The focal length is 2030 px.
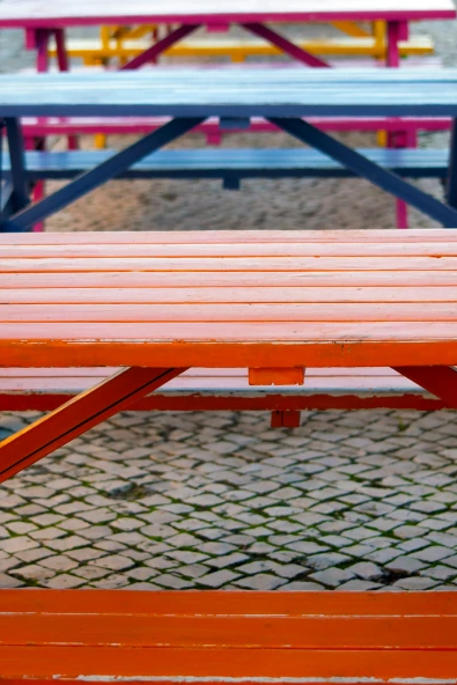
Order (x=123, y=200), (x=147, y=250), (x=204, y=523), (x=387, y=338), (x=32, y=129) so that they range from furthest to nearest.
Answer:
(x=123, y=200) > (x=32, y=129) > (x=204, y=523) > (x=147, y=250) > (x=387, y=338)

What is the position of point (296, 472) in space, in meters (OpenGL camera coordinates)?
(0.20, -0.39, -6.05)

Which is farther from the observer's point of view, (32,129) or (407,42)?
(407,42)

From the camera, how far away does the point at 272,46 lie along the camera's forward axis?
1192cm

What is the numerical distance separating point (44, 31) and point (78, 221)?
3.05ft

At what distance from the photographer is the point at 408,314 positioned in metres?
3.58

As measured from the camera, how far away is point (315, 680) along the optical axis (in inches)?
127

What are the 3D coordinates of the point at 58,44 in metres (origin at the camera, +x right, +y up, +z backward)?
(-0.87, 1.53, -10.42)

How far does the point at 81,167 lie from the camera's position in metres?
8.33

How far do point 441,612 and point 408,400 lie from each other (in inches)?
62.0

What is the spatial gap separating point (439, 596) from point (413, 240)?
1.00m

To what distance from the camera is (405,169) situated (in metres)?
8.08

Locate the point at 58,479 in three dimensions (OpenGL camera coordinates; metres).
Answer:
(-0.51, -0.41, -6.05)

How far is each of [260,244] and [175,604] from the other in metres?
1.03

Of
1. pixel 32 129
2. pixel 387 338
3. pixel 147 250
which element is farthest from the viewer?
pixel 32 129

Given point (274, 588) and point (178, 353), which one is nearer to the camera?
point (178, 353)

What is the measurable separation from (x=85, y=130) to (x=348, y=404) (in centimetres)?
414

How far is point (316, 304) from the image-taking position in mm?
3680

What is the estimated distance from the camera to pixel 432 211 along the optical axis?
7073mm

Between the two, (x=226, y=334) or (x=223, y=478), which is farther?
(x=223, y=478)

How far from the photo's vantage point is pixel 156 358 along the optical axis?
344cm

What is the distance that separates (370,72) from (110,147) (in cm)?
470

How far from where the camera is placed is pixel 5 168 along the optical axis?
788 centimetres
